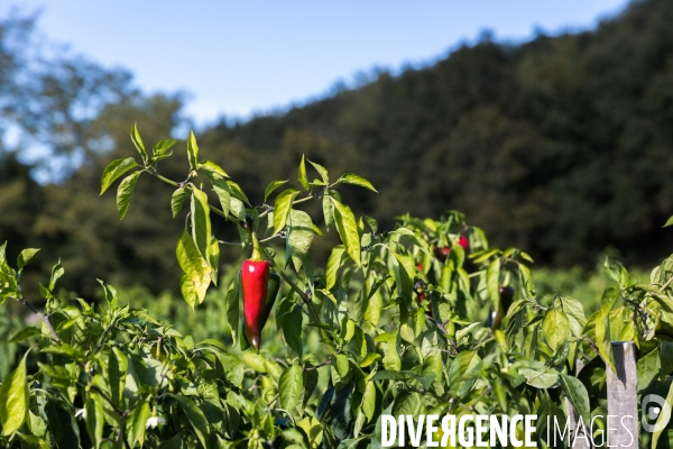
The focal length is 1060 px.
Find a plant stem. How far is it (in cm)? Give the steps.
Location: (293, 286)
Endpoints: (259, 246), (324, 336)
Apparent size = sqrt((324 - 259)**2 + (336 - 246)**2) = 111 px
Real size ~ 11.2 cm
Depth = focal length * real size / apparent size = 1060 * 11.2 / 111 = 107.0 cm
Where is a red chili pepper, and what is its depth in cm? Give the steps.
Location: (255, 291)
Endpoints: (251, 221), (255, 350)
Apparent size = sqrt((255 - 251)**2 + (350 - 221)**2) = 129 px
Real size ~ 12.7 cm
Depth = focal length * real size / apparent size = 1060 * 12.7 / 129 = 104.4 cm
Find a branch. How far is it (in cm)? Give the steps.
Location: (37, 313)
Endpoints: (17, 285), (60, 340)
Apparent size = sqrt((60 - 17)**2 + (340 - 285)**2) = 70 px
Real size ~ 6.6 cm
Depth = focal length * real size / apparent size = 1060 * 6.6 / 70 = 99.9 cm
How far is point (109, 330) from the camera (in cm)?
98.0
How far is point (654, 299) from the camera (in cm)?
103.8
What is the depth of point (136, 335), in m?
1.014
